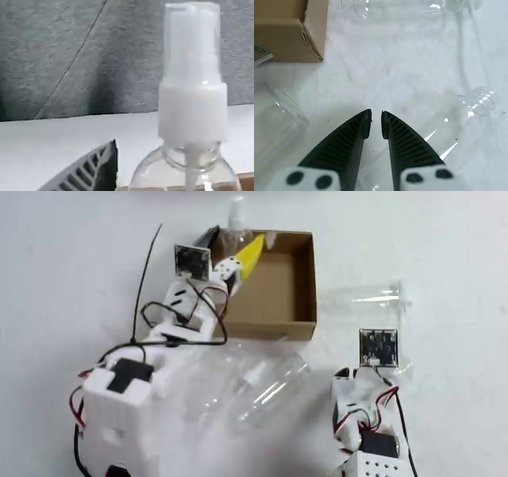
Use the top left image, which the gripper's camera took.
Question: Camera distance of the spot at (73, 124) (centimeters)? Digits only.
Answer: 34.9

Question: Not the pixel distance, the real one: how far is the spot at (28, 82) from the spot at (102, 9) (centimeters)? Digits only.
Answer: 10.7

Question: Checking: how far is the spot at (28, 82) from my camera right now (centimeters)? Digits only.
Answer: 36.4

